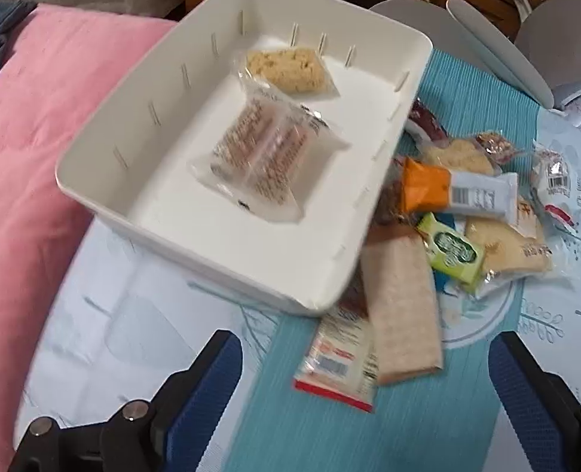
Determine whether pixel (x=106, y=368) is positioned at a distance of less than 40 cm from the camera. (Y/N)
Y

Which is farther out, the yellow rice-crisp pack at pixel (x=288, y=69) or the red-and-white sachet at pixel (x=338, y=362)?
The yellow rice-crisp pack is further away.

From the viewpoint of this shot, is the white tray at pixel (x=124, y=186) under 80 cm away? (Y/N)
Y

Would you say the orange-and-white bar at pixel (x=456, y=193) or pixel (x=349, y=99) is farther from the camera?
Pixel (x=349, y=99), it's more distant.

